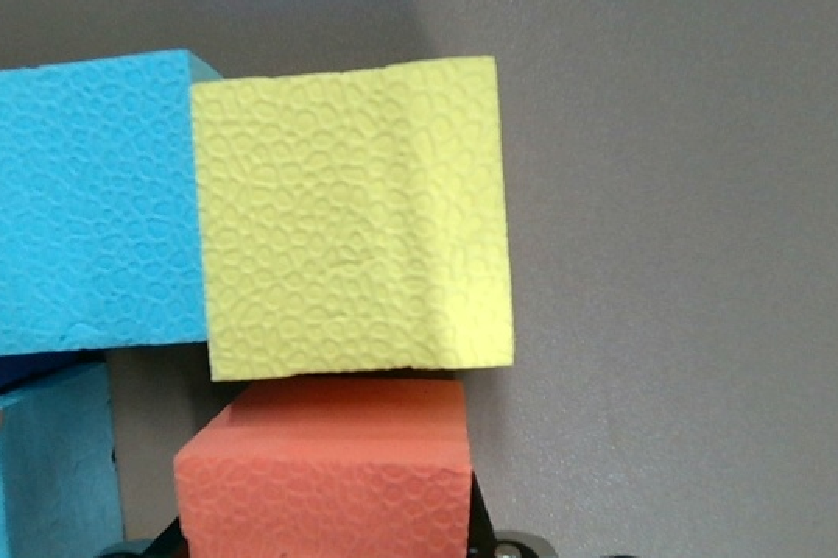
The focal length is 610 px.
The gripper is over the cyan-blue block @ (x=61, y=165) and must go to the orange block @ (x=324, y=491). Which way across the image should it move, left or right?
Right.
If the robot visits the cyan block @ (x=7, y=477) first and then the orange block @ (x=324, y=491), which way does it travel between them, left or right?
Right.
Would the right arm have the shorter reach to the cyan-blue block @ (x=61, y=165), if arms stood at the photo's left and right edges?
No.
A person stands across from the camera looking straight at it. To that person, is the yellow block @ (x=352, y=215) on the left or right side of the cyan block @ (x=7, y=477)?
Left.
